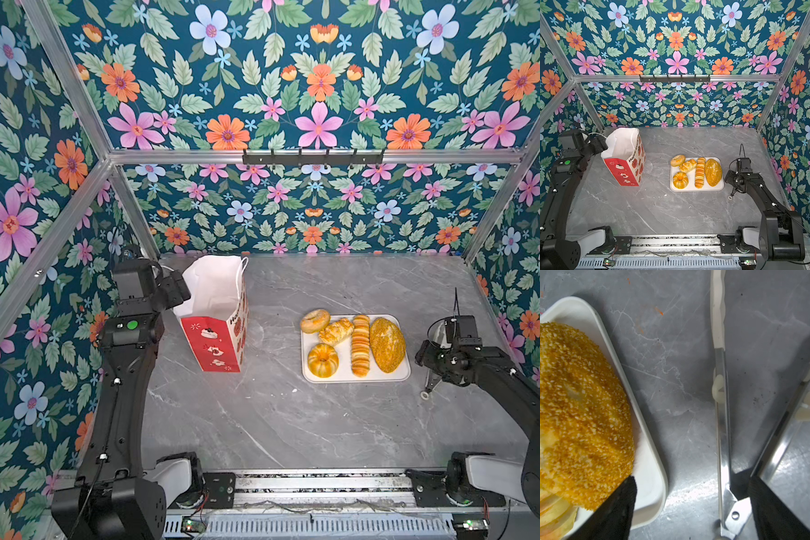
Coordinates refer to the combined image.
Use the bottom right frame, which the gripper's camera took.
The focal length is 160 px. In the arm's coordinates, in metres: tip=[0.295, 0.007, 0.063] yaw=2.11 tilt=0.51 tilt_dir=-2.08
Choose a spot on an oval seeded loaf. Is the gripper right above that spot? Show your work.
Oval seeded loaf: at (570, 409)
Going straight down, the gripper lands at: (705, 451)
Offset right in the picture ≈ -0.083 m
Offset up in the picture ≈ 0.041 m
Picture right, in the arm's axes = (cos(yaw), sin(yaw)) = (cos(2.11), sin(2.11)) = (-0.513, 0.858)
Picture up, in the arm's axes = (-sin(yaw), cos(yaw)) = (-0.858, -0.513)
Move = offset right * picture right + offset up * picture up = -0.083 * (-0.513, 0.858) + 0.041 * (-0.858, -0.513) = (0.007, -0.092) m
New position = tip + move = (0.295, 0.007) + (0.007, -0.092) = (0.302, -0.085) m
Length of the move = sqrt(0.007^2 + (-0.092)^2) = 0.092 m
Lined up (within 0.02 m)? 0.092 >= 0.02, so no
